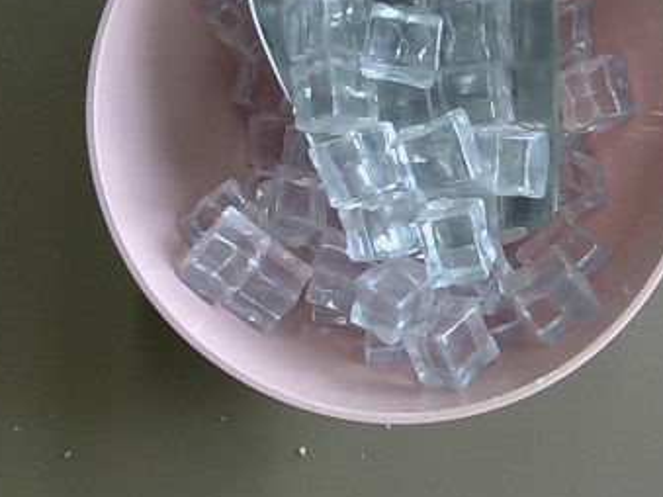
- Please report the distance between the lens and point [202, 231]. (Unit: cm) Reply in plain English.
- Point [202, 231] is at a depth of 33.5 cm.
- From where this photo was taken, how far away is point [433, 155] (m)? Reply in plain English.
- Point [433, 155] appears at a camera distance of 0.297 m.
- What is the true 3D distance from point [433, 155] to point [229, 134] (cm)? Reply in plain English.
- distance from point [433, 155] to point [229, 134] is roughly 10.5 cm
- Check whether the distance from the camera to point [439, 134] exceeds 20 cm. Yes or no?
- Yes.
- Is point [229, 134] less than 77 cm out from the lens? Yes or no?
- Yes.
